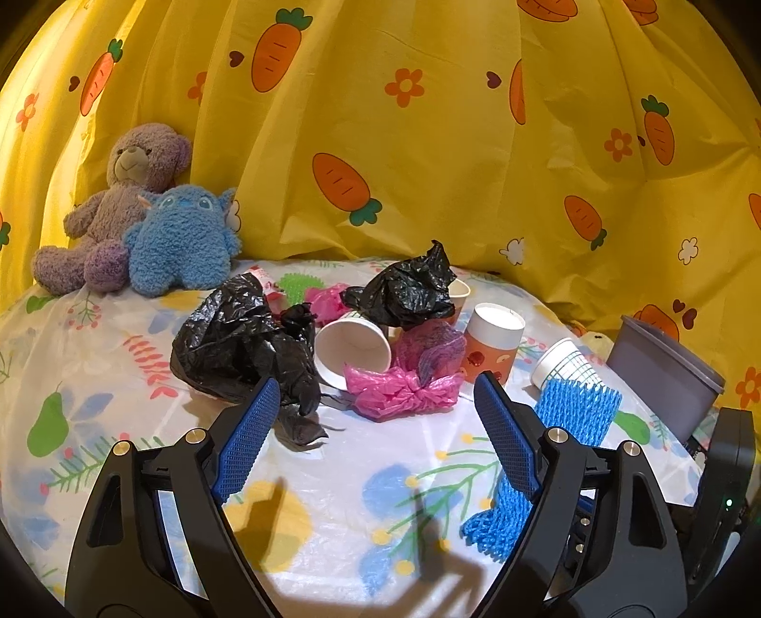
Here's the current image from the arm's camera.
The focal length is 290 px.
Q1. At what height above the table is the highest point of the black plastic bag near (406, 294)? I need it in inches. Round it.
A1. It reaches 4 inches.

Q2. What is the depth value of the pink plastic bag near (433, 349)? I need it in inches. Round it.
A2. About 9 inches.

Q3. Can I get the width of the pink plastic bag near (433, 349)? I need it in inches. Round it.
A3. Best guess: 2 inches.

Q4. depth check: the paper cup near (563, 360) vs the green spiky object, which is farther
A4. It would be the green spiky object.

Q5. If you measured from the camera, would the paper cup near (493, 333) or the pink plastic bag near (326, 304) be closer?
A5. The paper cup.

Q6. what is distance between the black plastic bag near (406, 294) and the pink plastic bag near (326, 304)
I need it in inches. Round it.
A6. Approximately 4 inches.

